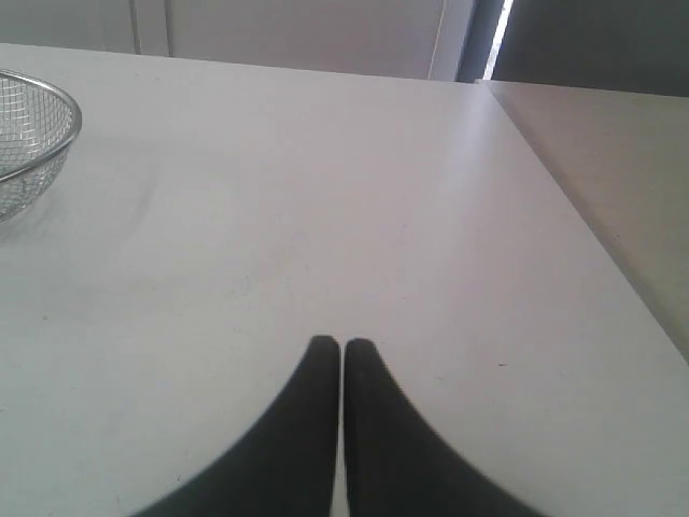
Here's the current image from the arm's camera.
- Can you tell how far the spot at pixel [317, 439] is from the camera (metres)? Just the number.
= 0.074
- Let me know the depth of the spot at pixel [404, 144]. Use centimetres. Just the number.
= 56.4
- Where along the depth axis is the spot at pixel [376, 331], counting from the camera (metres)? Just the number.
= 0.108
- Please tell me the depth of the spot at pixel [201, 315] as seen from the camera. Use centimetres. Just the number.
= 34.3
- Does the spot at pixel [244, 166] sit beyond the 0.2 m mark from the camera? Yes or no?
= yes
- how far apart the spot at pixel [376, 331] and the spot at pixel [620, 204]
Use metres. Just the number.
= 0.488
